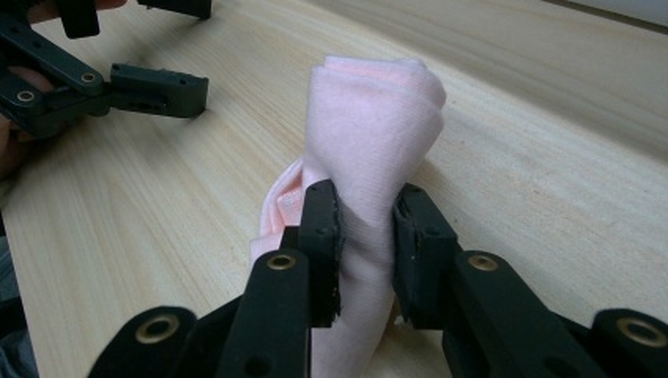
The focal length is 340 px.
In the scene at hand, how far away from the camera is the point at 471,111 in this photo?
12.7 cm

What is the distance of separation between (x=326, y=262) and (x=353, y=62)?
5.4 centimetres

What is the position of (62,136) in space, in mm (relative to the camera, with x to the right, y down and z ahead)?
(-175, -34, 219)

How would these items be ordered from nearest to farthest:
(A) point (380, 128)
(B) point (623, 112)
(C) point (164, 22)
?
(A) point (380, 128)
(B) point (623, 112)
(C) point (164, 22)

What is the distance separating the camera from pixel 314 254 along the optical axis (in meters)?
0.073

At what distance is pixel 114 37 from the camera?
0.248 metres

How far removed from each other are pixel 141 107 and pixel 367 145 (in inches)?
4.85

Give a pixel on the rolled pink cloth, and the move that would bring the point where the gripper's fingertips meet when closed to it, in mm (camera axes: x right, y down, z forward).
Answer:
[371, 134], offset (1, -20, -26)

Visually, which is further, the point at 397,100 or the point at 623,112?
the point at 623,112

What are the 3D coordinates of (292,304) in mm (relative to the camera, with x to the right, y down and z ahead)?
(-7, 19, 56)

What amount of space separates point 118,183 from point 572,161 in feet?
0.666

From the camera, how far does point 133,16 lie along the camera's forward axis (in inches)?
9.87

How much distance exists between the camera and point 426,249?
0.071 m

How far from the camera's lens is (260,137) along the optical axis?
0.158 m

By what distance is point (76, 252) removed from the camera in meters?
0.170

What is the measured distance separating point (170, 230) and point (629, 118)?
7.00 inches

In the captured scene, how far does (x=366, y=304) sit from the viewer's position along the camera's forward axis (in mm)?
85

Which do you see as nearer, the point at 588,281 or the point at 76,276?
the point at 588,281
